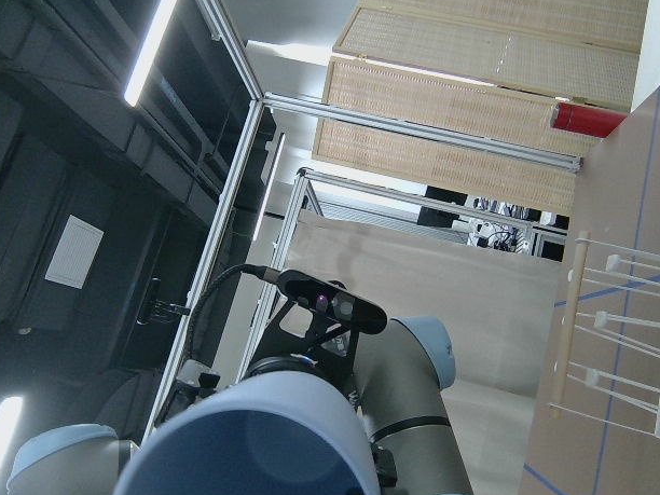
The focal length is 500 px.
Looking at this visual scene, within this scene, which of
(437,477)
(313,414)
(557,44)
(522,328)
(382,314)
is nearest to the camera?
(313,414)

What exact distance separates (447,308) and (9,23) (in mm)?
2527

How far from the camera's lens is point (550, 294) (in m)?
1.800

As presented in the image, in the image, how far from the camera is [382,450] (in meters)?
0.342

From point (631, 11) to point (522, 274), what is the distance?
1158 mm

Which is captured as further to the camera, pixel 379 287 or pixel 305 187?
pixel 305 187

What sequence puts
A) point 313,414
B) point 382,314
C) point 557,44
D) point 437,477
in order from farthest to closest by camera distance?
point 557,44 > point 437,477 > point 382,314 > point 313,414

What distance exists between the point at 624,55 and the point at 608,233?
4.023 feet

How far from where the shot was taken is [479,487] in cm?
164.6

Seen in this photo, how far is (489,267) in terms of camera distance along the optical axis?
1844mm

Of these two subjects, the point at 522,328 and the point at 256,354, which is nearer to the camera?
the point at 256,354

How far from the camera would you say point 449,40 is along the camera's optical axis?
1958mm

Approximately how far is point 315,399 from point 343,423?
0.012m

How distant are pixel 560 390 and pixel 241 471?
53.6cm

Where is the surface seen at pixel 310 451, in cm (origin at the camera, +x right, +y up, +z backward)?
(-0.9, -9.0, -22.1)

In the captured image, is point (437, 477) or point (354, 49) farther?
point (354, 49)

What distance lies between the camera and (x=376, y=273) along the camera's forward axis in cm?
188.0

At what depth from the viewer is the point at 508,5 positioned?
6.679ft

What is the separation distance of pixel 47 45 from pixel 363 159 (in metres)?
2.054

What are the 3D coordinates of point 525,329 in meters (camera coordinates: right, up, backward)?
(0.703, -0.294, -1.782)

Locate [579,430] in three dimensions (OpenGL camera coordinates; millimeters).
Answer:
(470, -345, -932)

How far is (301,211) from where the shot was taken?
200.8 centimetres

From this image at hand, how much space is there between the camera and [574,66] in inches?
72.73
